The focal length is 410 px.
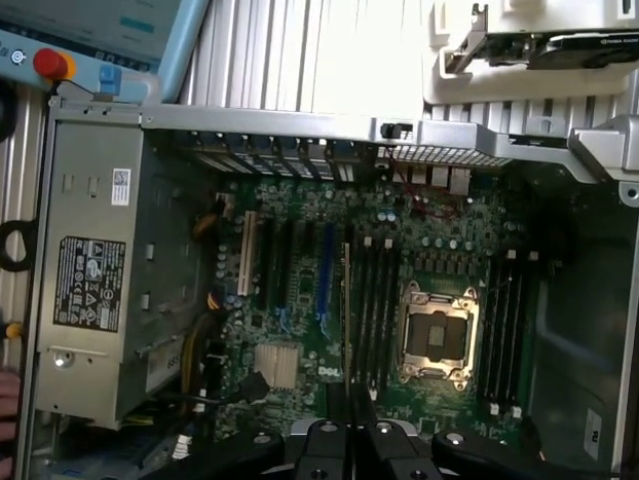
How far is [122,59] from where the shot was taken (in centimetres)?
42.6

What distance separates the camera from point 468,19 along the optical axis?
0.412 m

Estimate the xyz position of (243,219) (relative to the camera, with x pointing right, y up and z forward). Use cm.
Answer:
(-7.8, 2.1, 41.8)

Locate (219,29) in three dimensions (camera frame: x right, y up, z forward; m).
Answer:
(-0.111, 0.234, 0.448)

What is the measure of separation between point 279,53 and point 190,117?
0.693ft

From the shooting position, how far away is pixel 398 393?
0.404 meters

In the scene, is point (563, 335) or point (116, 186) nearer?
point (116, 186)

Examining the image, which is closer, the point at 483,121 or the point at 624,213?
the point at 624,213

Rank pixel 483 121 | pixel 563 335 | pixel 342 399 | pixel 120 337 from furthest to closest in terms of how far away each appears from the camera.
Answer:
pixel 483 121 > pixel 563 335 > pixel 120 337 > pixel 342 399

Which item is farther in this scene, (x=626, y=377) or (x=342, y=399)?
(x=626, y=377)

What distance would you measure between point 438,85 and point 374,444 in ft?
1.287

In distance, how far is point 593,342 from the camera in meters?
0.292

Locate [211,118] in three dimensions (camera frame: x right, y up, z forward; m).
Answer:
(-0.073, 0.081, 0.270)

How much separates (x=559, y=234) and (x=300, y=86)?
295 millimetres

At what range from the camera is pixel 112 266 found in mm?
281

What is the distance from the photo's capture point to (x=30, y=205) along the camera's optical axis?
47.4cm

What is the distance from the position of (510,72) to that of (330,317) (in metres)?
0.301

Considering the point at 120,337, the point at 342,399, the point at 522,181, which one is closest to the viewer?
the point at 342,399

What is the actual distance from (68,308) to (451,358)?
1.101 feet

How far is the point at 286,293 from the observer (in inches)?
16.26

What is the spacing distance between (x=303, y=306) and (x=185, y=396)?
0.139 metres

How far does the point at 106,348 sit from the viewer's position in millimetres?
281

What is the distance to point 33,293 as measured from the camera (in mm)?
286
